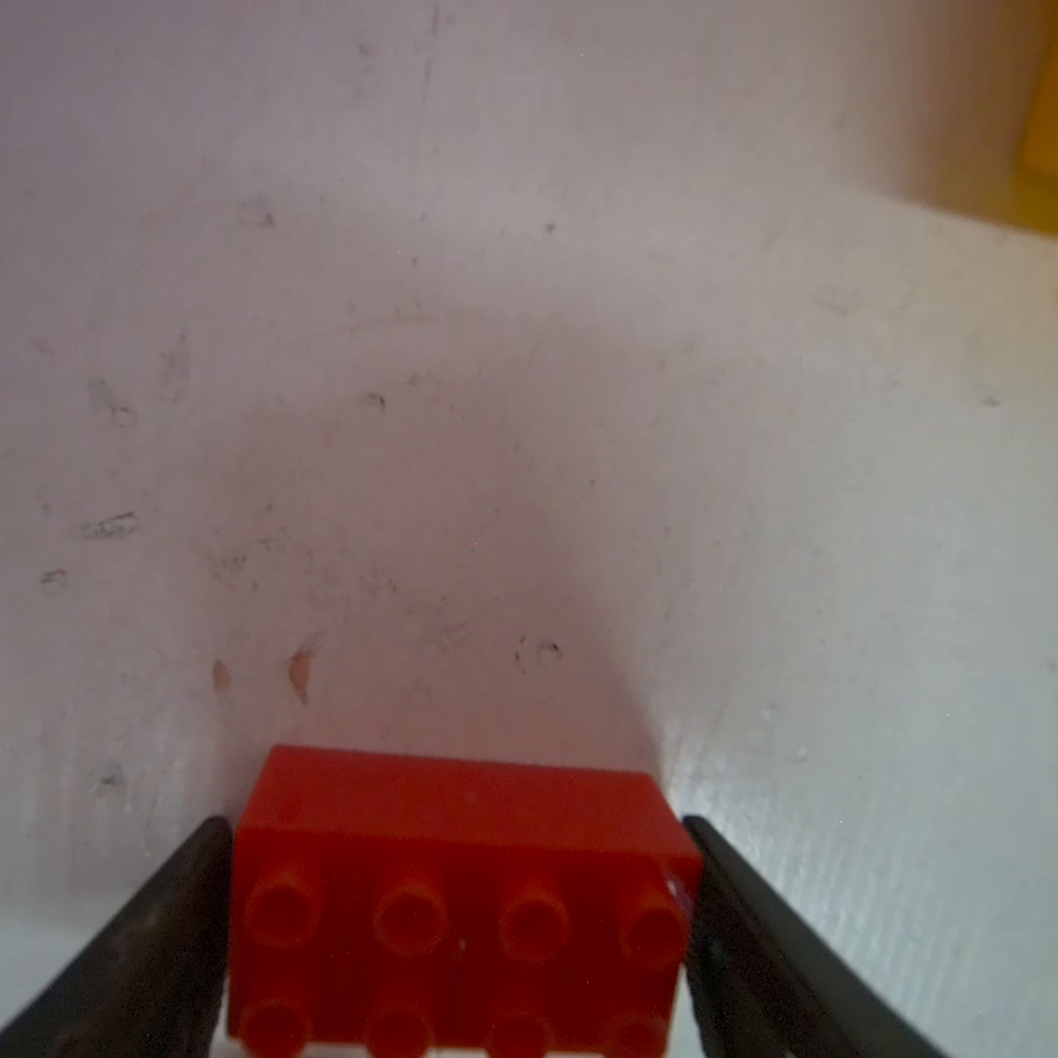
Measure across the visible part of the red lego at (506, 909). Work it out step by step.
Physical size ≈ 6.1 cm
Edge pixels: (232, 900), (690, 916)
Size in the image = sqrt((690 - 232)^2 + (916 - 900)^2) = 458 px
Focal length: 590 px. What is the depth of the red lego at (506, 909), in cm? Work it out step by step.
Depth = focal length * physical size / size in the image = 590 * 6.1 / 458 = 7.9 cm
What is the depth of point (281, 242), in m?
0.084
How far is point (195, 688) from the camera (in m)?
0.094
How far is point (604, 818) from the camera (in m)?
0.088
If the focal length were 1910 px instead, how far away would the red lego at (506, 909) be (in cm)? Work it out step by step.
Depth = focal length * physical size / size in the image = 1910 * 6.1 / 458 = 25.4 cm
